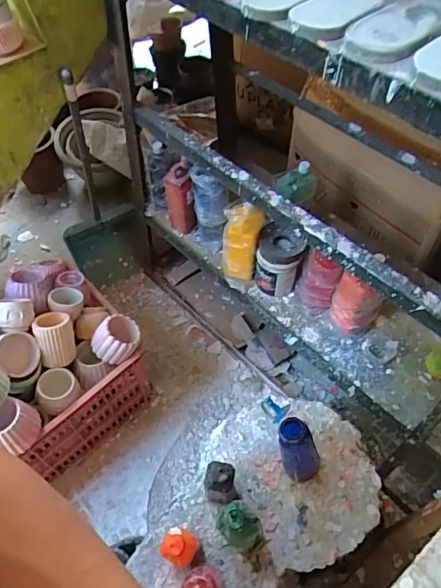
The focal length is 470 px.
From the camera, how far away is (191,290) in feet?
5.195

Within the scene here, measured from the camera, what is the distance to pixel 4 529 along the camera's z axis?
0.270 m

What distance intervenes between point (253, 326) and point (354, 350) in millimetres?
451

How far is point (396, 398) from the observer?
1.066 m

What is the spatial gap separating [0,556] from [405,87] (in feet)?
2.236

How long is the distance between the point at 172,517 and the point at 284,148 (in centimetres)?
129.3

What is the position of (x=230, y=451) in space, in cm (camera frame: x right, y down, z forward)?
(1.9, 31.9, 95.1)

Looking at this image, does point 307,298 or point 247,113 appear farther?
point 247,113

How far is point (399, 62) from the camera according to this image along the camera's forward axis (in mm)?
647

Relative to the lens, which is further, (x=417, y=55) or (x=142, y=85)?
(x=142, y=85)

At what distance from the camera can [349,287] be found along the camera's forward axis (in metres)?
1.018

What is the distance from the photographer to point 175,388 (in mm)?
1431

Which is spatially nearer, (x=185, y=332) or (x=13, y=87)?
(x=13, y=87)

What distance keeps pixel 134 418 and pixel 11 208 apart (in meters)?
1.042

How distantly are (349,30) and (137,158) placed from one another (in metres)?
0.822

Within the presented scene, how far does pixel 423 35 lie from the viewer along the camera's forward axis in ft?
2.222

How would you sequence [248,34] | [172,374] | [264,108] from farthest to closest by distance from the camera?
[264,108], [172,374], [248,34]

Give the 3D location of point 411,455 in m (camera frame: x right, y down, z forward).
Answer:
(0.522, 0.441, 1.282)

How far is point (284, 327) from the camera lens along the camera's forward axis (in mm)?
1198

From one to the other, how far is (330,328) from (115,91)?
1.462 meters

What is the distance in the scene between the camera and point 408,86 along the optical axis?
63.4cm

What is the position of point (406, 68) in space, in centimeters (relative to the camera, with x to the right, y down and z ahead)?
(25.7, -31.2, 64.9)

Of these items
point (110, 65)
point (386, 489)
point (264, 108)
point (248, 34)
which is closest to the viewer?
point (248, 34)
